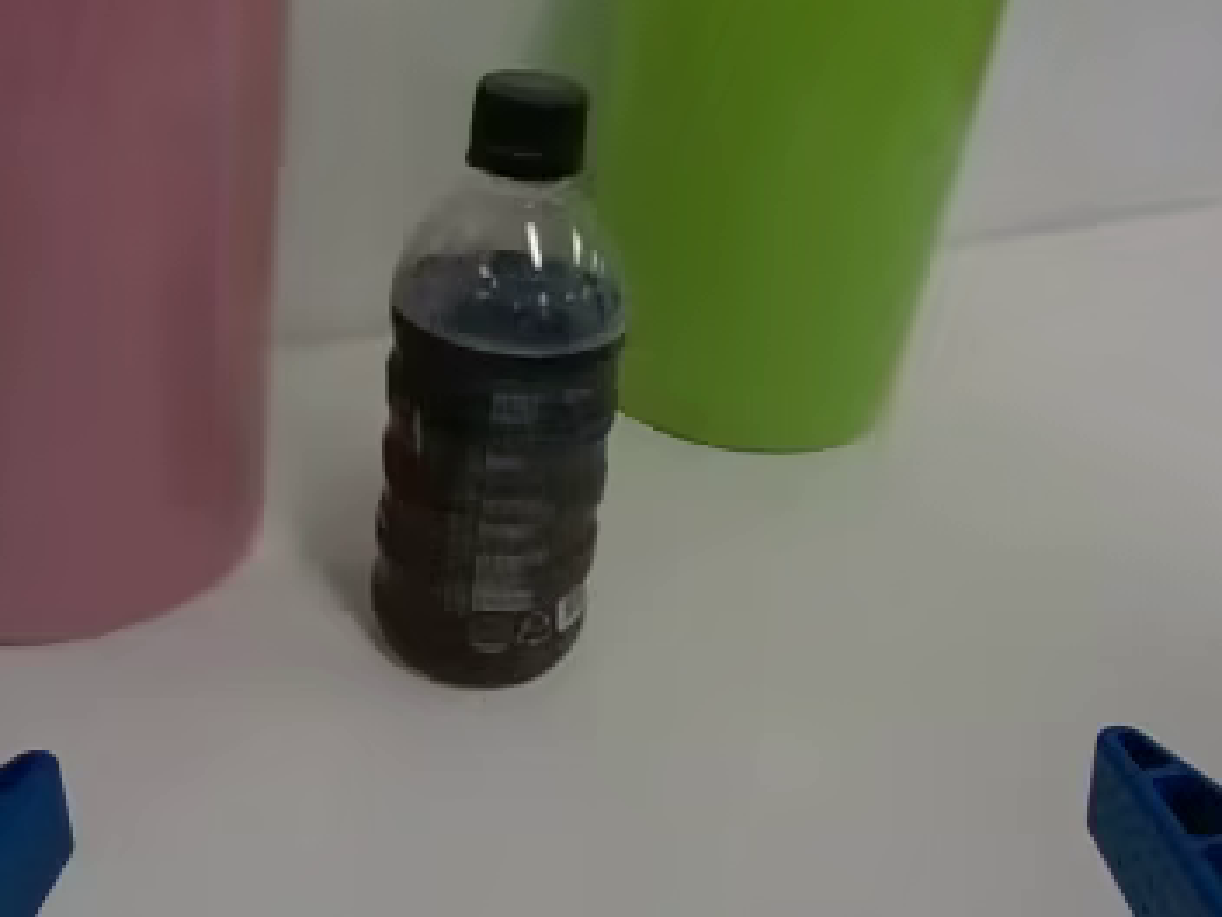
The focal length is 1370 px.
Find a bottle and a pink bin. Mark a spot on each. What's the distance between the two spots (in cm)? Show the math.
Bottle: pixel (501, 401), depth ~ 37.4 cm
Pink bin: pixel (15, 213), depth ~ 34.8 cm
Gap across the image ~ 13.2 cm
Depth gap = 37.4 - 34.8 = 2.6 cm
Total distance = sqrt(gap across the image**2 + depth gap**2) = sqrt(13.2**2 + 2.6**2) = 13.5 cm
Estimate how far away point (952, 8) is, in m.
0.488
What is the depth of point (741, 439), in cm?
57.6
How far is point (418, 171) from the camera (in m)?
0.598
